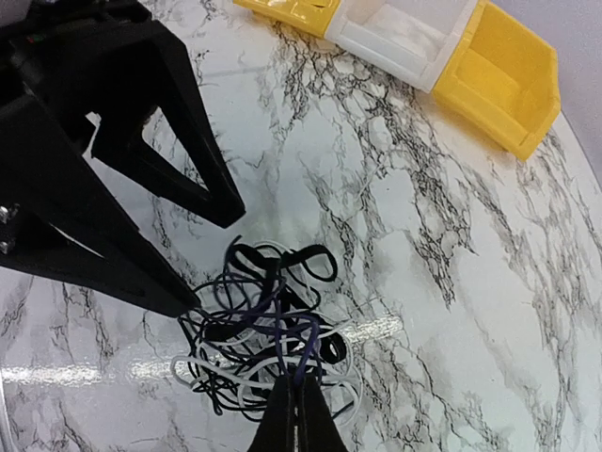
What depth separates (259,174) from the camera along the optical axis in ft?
0.847

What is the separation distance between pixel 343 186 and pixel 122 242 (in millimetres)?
207

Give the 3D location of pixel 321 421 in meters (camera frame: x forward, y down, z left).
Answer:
(0.066, 0.046, -0.007)

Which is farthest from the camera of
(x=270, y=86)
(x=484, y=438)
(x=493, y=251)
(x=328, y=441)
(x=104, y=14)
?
(x=270, y=86)

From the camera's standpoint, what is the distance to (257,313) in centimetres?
20.7

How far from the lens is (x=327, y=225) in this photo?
0.248 metres

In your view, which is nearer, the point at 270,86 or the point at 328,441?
the point at 328,441

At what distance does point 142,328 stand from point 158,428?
0.075m

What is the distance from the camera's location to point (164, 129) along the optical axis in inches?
10.49

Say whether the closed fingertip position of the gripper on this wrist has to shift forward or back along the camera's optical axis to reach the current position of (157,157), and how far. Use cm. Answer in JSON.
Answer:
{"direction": "forward", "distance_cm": 4.3}

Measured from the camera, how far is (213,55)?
0.305 meters

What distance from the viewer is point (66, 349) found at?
0.635 feet

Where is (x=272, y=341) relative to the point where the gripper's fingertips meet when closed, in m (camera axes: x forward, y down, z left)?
(0.112, 0.026, 0.015)

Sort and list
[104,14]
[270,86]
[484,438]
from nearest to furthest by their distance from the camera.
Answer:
[104,14] → [484,438] → [270,86]

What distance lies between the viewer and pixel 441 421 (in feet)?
0.659

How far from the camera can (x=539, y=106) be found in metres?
0.258

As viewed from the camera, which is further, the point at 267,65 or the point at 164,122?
the point at 267,65

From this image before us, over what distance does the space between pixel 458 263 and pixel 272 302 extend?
15.7 cm

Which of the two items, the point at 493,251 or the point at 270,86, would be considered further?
the point at 270,86

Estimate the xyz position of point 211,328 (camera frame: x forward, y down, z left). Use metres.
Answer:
(0.211, 0.072, 0.056)

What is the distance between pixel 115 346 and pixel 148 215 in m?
0.104

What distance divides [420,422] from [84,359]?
0.844 feet

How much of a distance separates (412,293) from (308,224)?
0.097 meters

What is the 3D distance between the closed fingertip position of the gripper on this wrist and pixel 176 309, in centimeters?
4.6

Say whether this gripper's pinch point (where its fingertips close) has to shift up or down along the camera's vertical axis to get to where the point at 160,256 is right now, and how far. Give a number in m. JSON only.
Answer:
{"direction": "up", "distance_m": 0.042}

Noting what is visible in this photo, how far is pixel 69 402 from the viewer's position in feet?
0.589

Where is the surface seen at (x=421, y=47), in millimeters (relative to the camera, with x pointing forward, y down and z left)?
(339, -217, -159)
